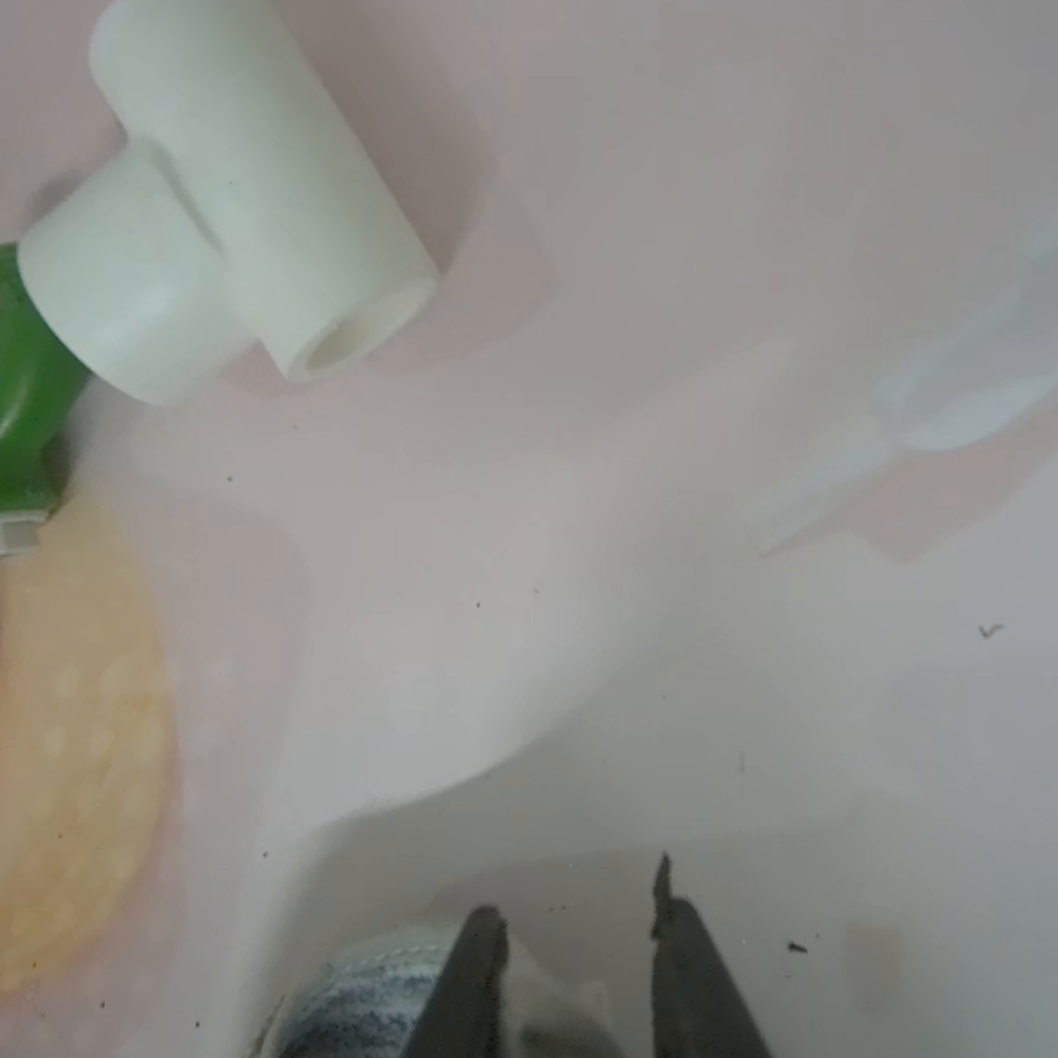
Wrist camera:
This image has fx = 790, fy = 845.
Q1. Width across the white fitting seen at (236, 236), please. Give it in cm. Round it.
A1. ~6 cm

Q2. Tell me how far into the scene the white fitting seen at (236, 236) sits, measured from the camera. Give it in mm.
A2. ~133 mm

